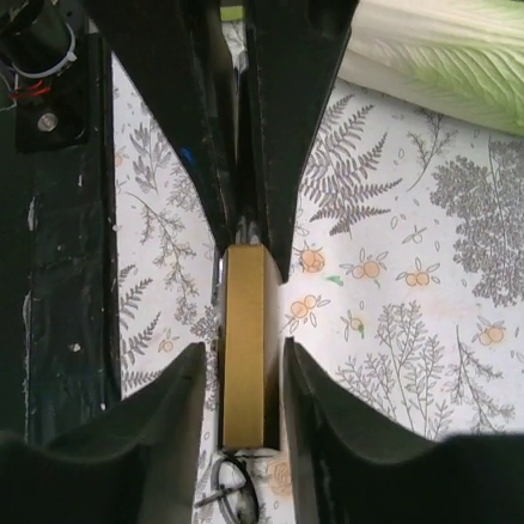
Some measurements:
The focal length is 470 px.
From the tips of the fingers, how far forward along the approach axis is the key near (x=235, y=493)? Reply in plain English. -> Counting only the direction the gripper points, the key near (x=235, y=493) is ahead of the jaw tips by 0.018m.
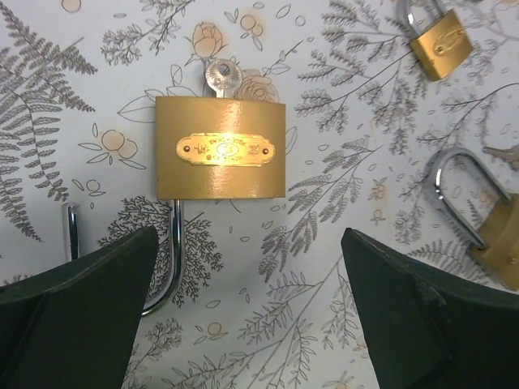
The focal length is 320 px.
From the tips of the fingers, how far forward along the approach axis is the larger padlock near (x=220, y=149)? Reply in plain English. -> Counting only the direction the gripper points, the larger padlock near (x=220, y=149) is ahead of the jaw tips by 0.036m.
